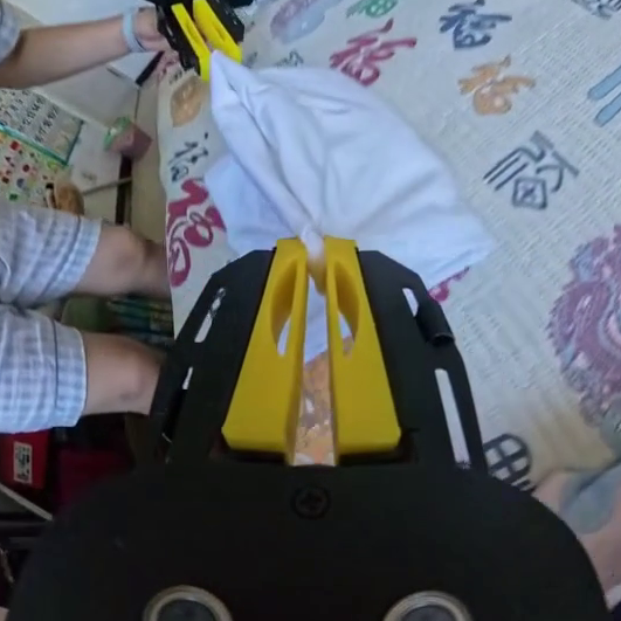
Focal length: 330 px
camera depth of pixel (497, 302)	194mm
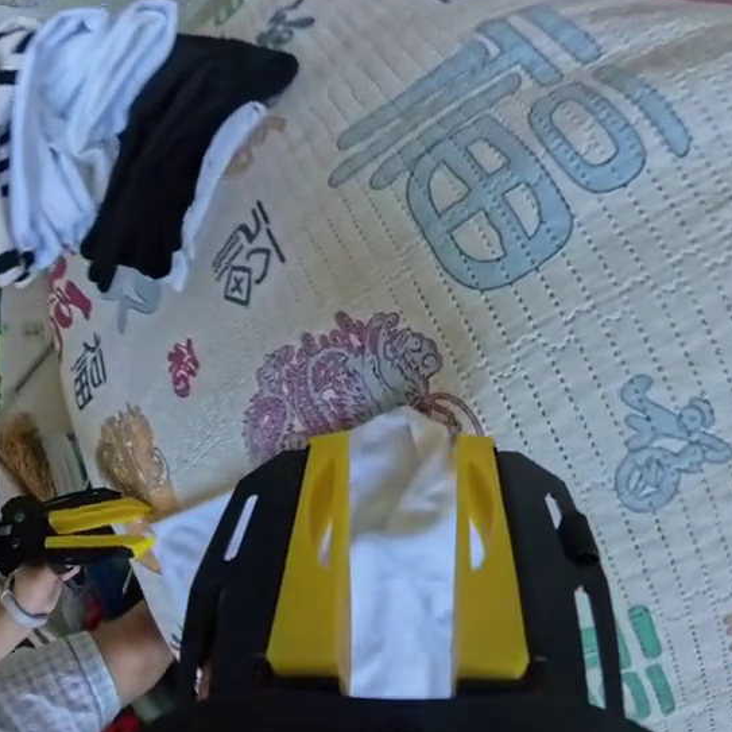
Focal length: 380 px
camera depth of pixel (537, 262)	139mm
